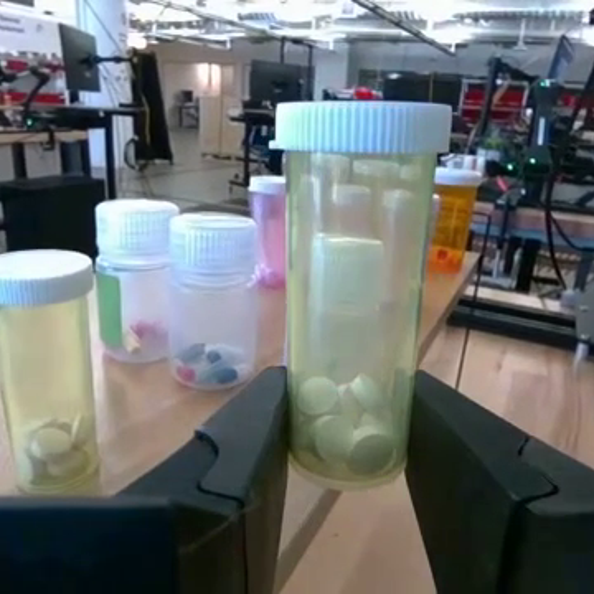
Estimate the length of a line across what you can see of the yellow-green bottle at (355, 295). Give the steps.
Physical size ≈ 6.2 cm
Opposite edges: (349, 489), (361, 103)
Size in the image = √((361 − 349)² + (489 − 103)²) = 386 px
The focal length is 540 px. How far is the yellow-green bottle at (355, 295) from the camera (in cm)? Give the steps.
Distance from the camera = focal length × physical size ÷ size in the image = 540 × 6.2 ÷ 386 = 8.7 cm
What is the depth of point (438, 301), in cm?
31.3
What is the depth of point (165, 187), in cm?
515.0
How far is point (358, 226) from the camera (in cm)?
8.1
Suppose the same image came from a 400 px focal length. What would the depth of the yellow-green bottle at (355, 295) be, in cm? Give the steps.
Distance from the camera = focal length × physical size ÷ size in the image = 400 × 6.2 ÷ 386 = 6.4 cm
